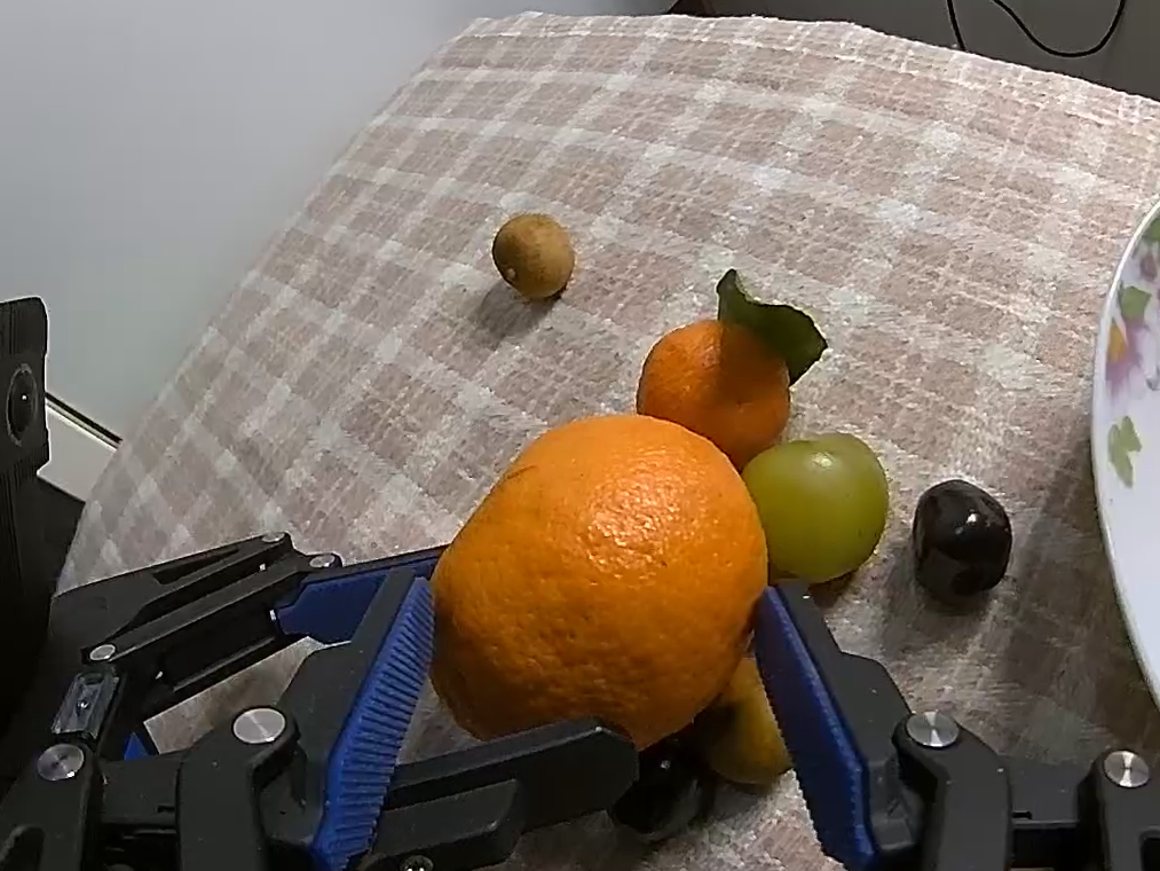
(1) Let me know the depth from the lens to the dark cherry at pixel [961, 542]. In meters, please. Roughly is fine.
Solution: 0.13 meters.
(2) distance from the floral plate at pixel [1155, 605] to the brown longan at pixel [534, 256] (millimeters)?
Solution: 198 millimeters.
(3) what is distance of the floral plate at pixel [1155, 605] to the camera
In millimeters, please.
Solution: 95 millimeters.
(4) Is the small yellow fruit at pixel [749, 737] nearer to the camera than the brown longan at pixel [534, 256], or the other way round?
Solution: The small yellow fruit.
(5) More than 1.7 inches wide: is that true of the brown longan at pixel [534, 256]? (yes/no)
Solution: No.
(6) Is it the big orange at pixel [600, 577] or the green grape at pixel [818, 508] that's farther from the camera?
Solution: The green grape.
